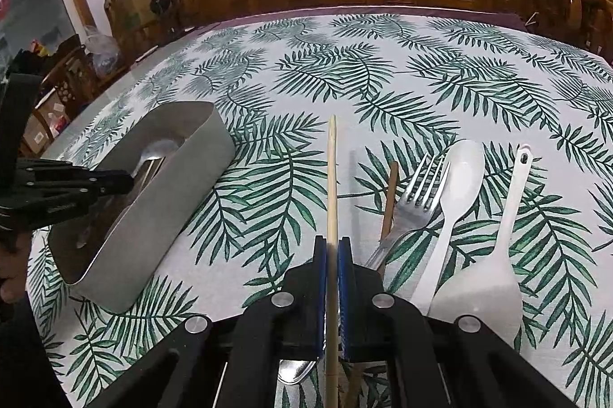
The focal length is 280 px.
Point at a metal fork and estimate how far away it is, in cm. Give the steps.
Pixel: (417, 198)
Edge pixels: (394, 207), (426, 224)
Size in pixels = √((426 − 394)² + (224 − 207)²) = 36 px
Physical size ≈ 2.5 cm
Depth = focal length × physical size / size in pixels = 280 × 2.5 / 36 = 19.4 cm
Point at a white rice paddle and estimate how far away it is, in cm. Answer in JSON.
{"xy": [491, 275], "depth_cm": 12.6}
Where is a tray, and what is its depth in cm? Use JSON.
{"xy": [172, 189], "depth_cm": 19.4}
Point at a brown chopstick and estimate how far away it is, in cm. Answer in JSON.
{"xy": [390, 198], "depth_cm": 19.6}
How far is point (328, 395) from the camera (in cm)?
8.0
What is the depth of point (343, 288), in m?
0.09
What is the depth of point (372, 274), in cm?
9.6
